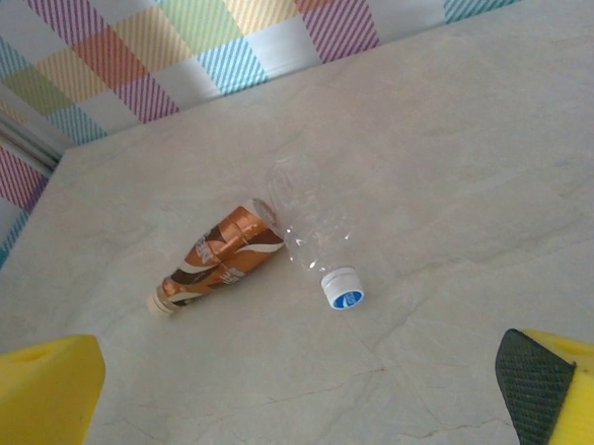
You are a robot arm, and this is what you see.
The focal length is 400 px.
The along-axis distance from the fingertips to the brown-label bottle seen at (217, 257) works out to 25.3 centimetres.
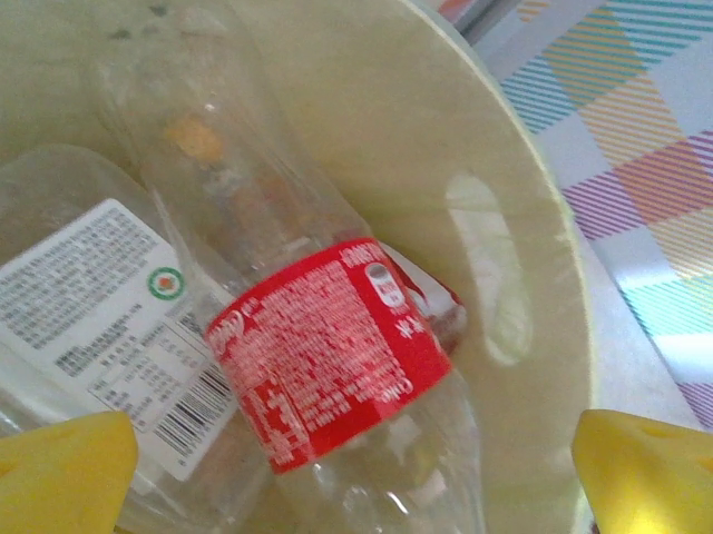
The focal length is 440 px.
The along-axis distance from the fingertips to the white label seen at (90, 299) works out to 5.4 centimetres.
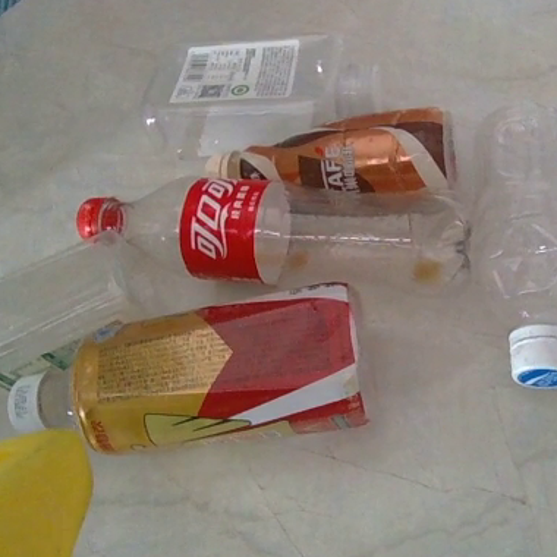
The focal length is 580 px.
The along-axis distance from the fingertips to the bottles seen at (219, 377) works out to 14.0 centimetres.
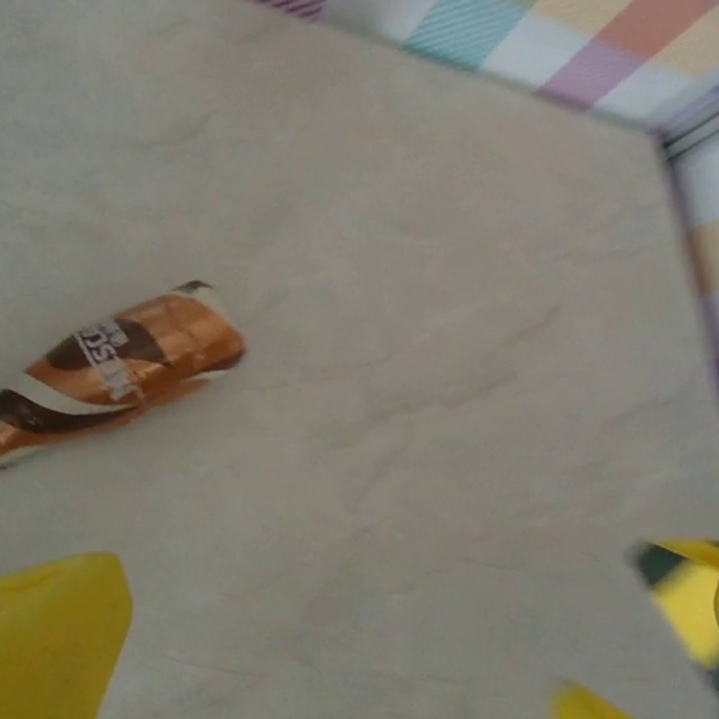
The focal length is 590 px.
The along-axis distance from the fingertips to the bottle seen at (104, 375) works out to 19.4 centimetres.
